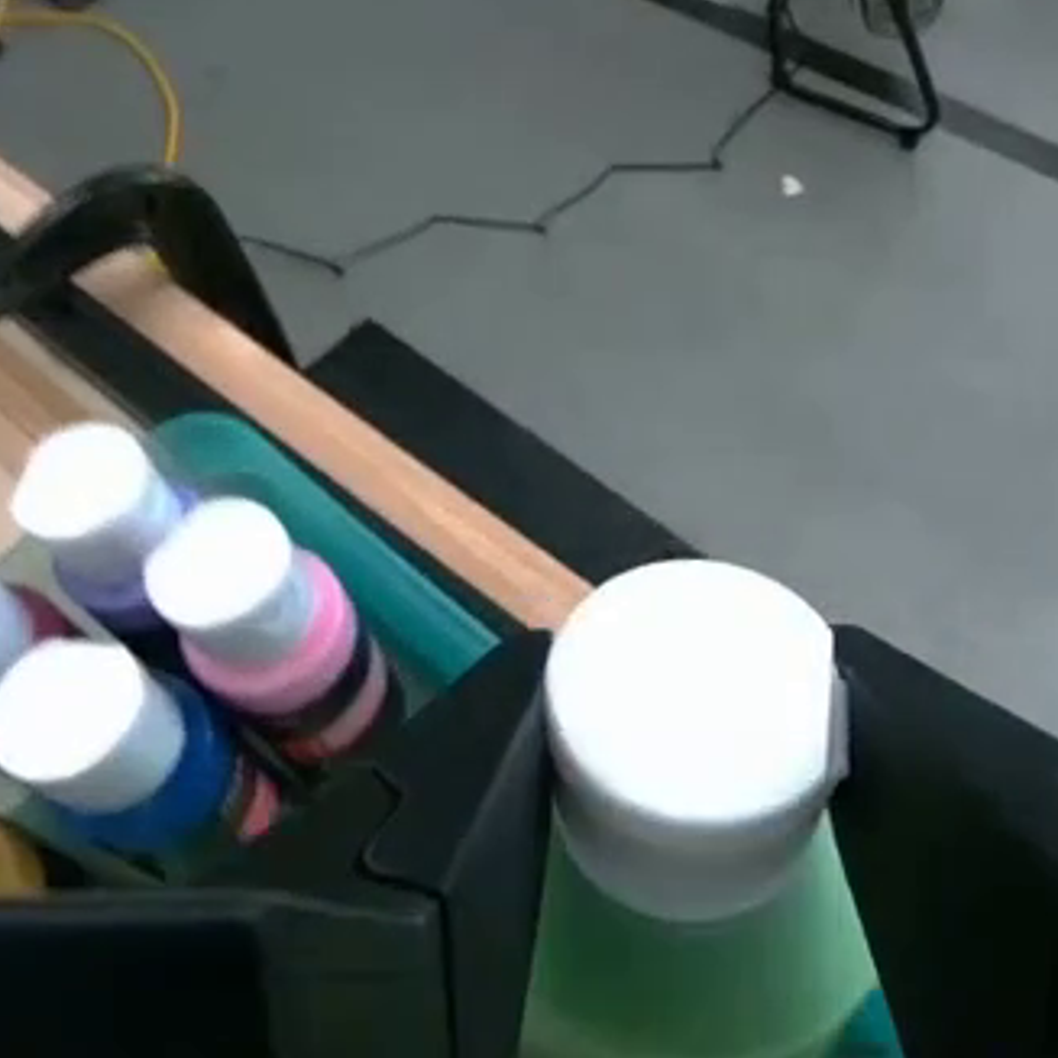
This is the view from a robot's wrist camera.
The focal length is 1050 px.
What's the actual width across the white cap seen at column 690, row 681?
2.5 cm

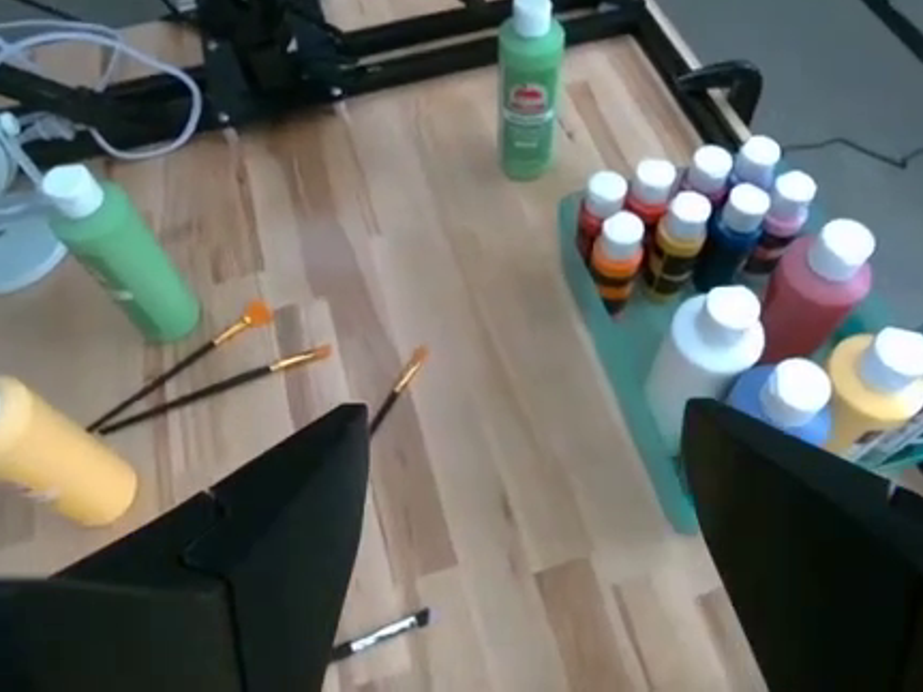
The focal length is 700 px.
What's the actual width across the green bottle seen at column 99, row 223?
4.7 cm

